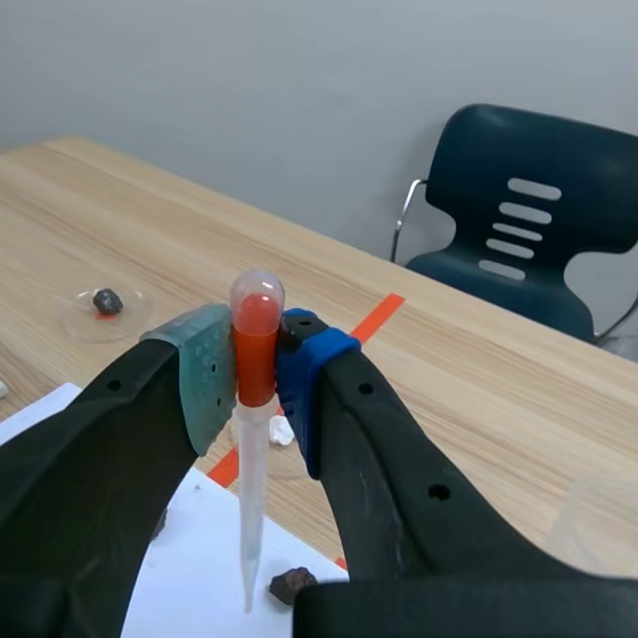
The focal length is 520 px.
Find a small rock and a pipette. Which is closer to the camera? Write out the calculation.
Small rock: at (279, 590), depth ≈ 32.6 cm
Pipette: at (257, 291), depth ≈ 10.3 cm
Comparison: 10.3 < 32.6
Closer to the camera: pipette
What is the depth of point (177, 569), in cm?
34.0
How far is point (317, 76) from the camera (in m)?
1.064
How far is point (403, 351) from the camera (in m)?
0.539
